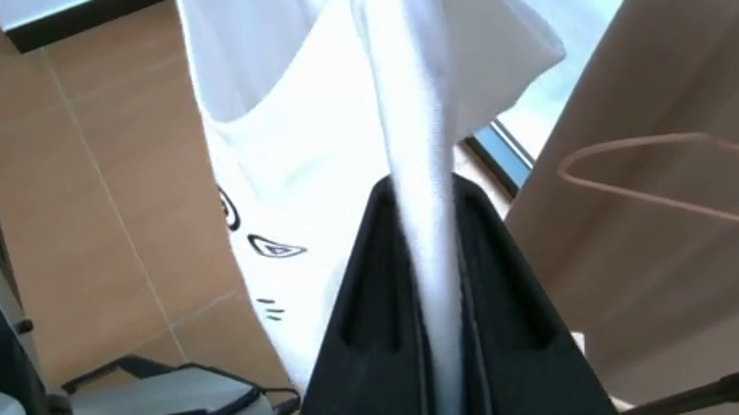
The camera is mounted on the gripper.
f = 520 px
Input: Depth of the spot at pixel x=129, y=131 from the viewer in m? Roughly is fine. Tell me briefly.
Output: 1.5m.
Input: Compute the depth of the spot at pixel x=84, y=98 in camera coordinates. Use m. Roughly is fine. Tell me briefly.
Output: I'd say 1.6m.
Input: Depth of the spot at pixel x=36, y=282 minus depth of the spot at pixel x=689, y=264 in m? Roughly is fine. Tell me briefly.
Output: About 0.5m.
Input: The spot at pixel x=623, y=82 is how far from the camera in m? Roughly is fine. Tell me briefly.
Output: The depth is 0.7m.
